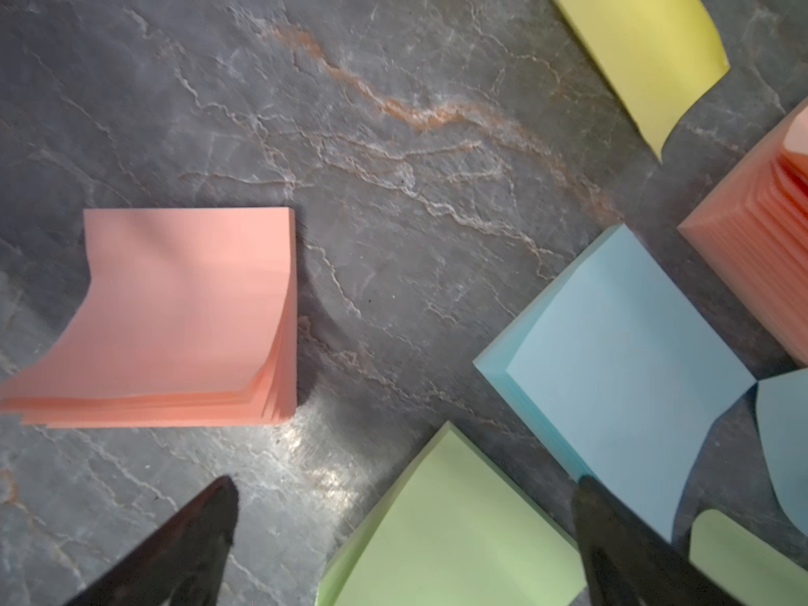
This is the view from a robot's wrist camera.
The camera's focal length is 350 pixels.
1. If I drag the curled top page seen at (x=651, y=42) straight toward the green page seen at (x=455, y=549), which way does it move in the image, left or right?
Left.
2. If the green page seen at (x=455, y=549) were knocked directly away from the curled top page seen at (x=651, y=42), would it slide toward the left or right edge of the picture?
Left.
